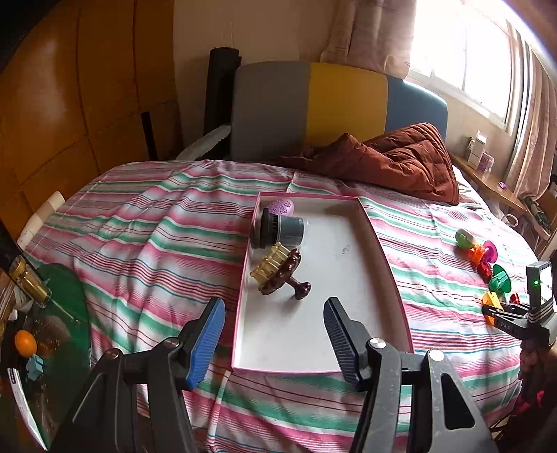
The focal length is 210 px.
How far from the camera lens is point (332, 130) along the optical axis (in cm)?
88.3

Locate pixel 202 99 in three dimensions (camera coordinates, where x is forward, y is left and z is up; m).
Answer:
(1.123, 0.473, 0.943)

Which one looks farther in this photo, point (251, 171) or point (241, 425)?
point (251, 171)

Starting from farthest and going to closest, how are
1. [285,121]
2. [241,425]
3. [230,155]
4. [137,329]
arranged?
1. [230,155]
2. [285,121]
3. [137,329]
4. [241,425]

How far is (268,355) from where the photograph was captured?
8.08 inches

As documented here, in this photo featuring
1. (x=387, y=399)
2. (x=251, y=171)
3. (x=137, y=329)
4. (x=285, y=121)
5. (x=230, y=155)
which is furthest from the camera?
(x=230, y=155)

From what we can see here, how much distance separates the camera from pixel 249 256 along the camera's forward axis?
288 mm

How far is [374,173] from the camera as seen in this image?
1.448 feet

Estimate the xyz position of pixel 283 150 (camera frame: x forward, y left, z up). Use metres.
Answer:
(0.987, -0.046, 0.459)

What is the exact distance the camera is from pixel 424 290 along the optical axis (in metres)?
0.262

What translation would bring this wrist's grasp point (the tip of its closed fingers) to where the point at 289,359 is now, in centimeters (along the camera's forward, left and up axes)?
(7.2, -1.7, -8.7)

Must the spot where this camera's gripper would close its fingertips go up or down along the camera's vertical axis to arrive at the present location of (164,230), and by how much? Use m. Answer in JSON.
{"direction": "up", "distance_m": 0.057}

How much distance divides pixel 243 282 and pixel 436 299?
0.288m

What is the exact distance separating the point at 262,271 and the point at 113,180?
64.5 cm

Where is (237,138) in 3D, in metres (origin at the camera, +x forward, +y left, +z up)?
(0.996, 0.186, 0.537)

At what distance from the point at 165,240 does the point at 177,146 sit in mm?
1236

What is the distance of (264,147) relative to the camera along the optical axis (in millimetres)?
999

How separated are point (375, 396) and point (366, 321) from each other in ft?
0.684

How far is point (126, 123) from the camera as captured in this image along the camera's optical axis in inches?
30.19

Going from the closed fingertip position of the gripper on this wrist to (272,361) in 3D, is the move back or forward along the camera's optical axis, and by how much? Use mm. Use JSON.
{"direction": "forward", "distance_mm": 70}

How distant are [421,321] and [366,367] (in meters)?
0.240

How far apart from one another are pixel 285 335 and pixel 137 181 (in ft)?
1.882

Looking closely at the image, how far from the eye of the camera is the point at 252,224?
1.036 ft

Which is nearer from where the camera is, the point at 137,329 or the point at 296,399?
the point at 296,399

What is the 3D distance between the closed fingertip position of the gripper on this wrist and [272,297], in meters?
0.132

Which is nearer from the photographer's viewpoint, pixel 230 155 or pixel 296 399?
pixel 296 399

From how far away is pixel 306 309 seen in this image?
9.72 inches
